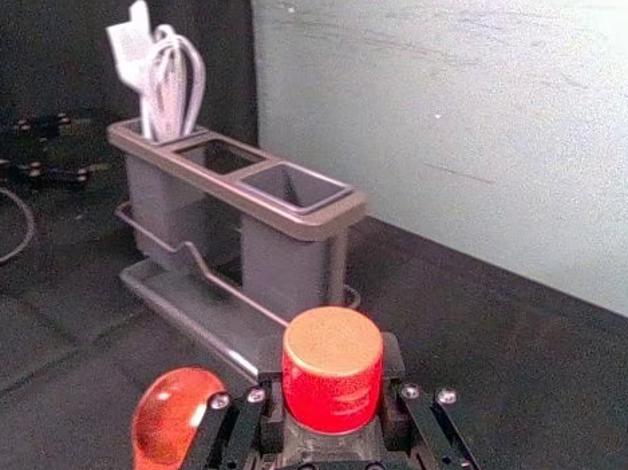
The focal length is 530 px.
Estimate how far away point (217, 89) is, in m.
1.090
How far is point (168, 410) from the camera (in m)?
0.354
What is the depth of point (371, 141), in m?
0.977
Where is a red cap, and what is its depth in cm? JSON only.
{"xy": [332, 370], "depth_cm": 11.9}
